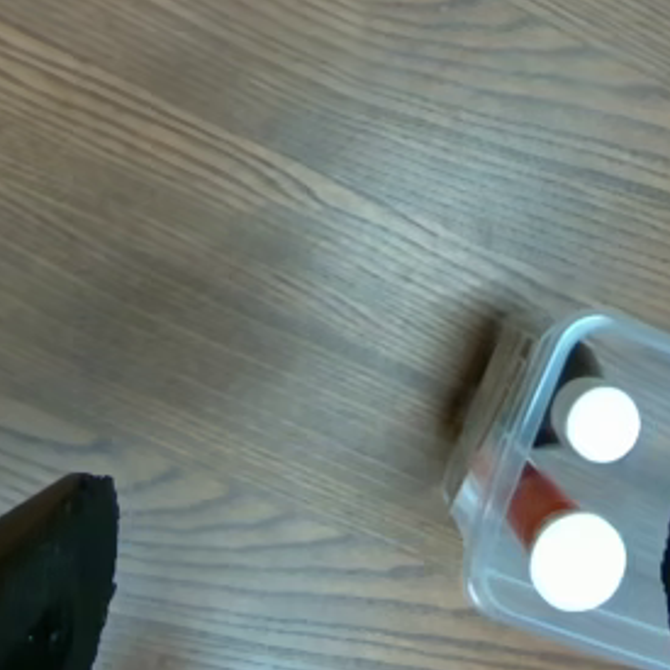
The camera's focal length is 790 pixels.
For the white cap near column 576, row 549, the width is 3.4 centimeters.
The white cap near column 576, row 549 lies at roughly 27.8 centimeters from the camera.
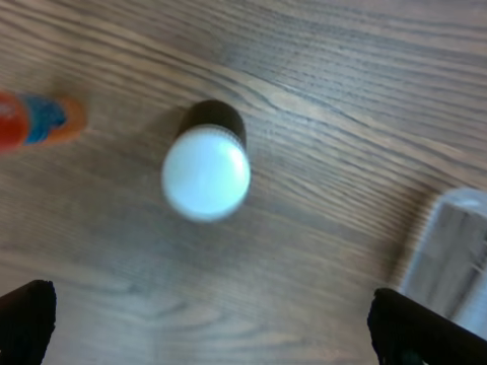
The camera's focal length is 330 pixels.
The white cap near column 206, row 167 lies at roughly 10.5 centimeters from the camera.
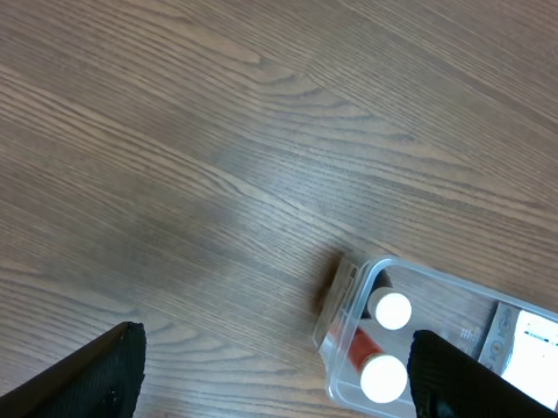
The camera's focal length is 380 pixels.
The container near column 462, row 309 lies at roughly 43.5 centimeters from the camera.
